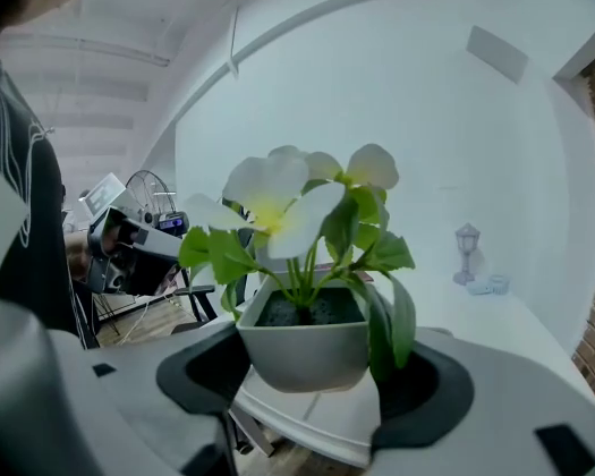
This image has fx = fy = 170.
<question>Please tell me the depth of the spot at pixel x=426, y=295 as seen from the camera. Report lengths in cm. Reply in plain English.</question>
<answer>Roughly 44.8 centimetres.</answer>
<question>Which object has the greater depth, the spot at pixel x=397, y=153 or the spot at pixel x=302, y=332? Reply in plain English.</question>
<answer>That's the spot at pixel x=397, y=153.</answer>
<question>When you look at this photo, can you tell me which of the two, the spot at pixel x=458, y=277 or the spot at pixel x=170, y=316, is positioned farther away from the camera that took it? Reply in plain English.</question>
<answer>The farther one is the spot at pixel x=170, y=316.</answer>
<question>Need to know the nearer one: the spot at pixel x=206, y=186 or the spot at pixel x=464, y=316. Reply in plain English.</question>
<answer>The spot at pixel x=464, y=316 is in front.</answer>
